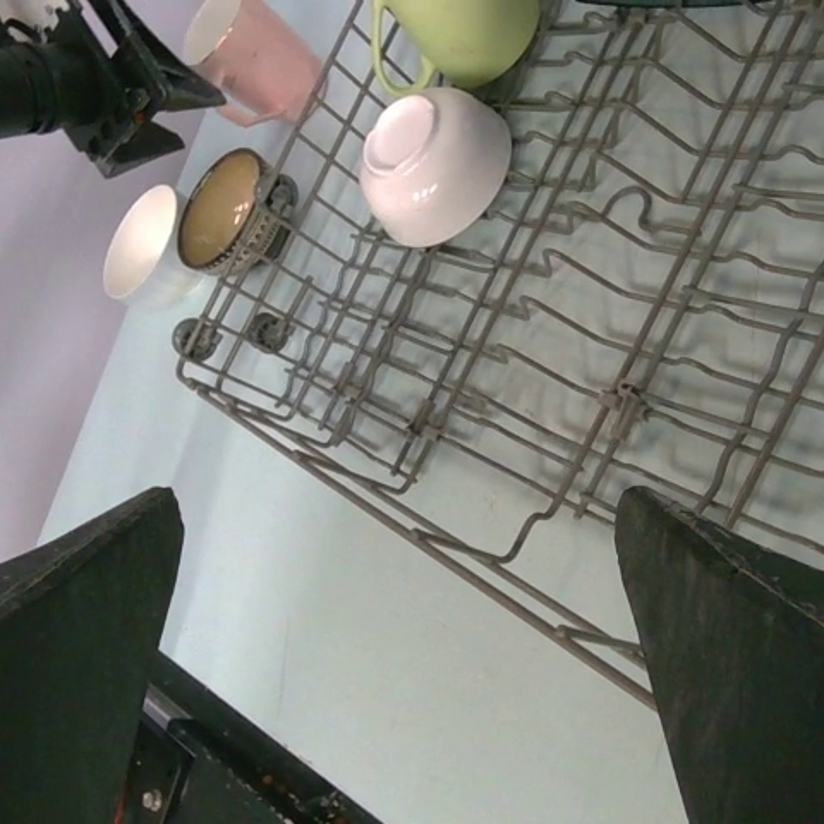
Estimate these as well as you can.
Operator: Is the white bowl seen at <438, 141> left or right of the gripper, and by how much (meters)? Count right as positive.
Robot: 0.027
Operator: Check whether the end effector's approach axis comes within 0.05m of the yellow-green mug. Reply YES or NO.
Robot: NO.
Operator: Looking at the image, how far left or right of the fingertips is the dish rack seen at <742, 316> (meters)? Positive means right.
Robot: 0.169
